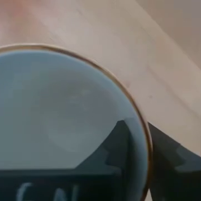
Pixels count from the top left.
- sideways and up-down TCP shift to the mug seen at (x=56, y=114): 5.3 centimeters to the left, then 0.4 centimeters up
- forward end effector travel left to the mug seen at (x=56, y=114): 1.5 centimeters
